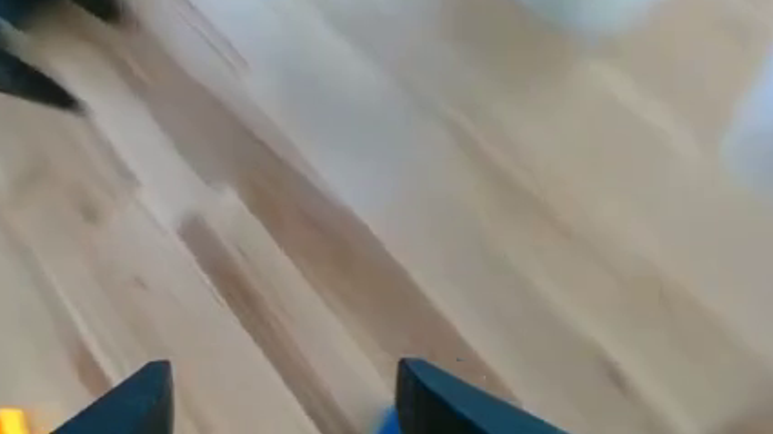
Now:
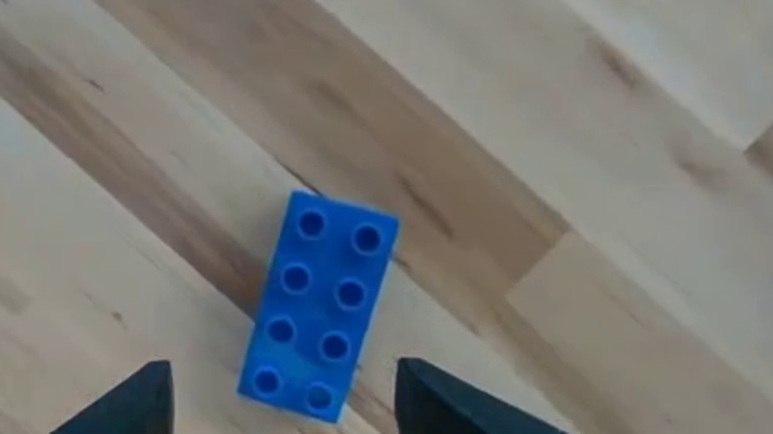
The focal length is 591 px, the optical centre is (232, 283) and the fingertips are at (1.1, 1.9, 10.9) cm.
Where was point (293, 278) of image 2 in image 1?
out of view
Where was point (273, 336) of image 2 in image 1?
out of view
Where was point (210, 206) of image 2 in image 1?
[339, 398]
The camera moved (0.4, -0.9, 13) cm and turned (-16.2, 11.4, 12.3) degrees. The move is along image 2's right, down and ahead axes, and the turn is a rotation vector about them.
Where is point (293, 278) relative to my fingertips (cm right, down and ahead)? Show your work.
Same point in image 1: out of view, so can't triangulate
Depth by eye: about 17.0 cm
Right of the camera = (x - centre x) * depth / focal length = (293 - 232) * 17.0 / 591 = 1.8 cm
Down from the camera = (y - centre y) * depth / focal length = (278 - 283) * 17.0 / 591 = -0.1 cm
Offset = (right, down, depth) - fingertips = (1.8, -0.1, 17.0) - (1.1, 1.9, 10.9) = (0.7, -2.0, 6.1) cm
Would the fingertips close on that exact spot? no
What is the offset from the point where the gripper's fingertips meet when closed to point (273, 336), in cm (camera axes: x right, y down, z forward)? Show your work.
Same point in image 1: out of view, so can't triangulate
Depth by eye: about 17.4 cm
Right of the camera = (x - centre x) * depth / focal length = (273 - 232) * 17.4 / 591 = 1.2 cm
Down from the camera = (y - centre y) * depth / focal length = (336 - 283) * 17.4 / 591 = 1.6 cm
Offset = (right, down, depth) - fingertips = (1.2, 1.6, 17.4) - (1.1, 1.9, 10.9) = (0.1, -0.3, 6.5) cm
Would the fingertips close on that exact spot? no
